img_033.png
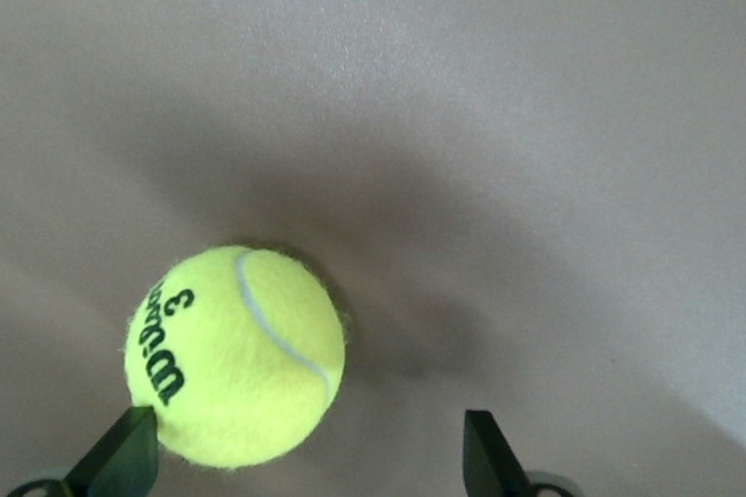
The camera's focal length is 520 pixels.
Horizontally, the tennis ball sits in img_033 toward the left.
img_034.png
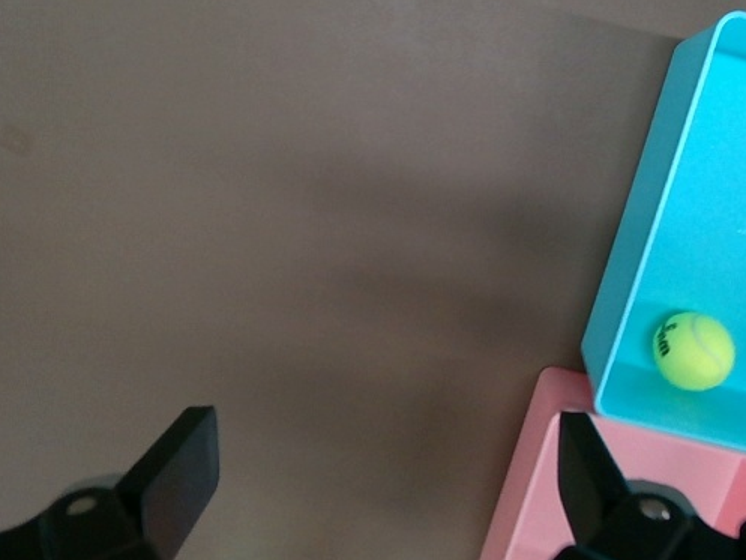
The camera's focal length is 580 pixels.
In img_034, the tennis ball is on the right.
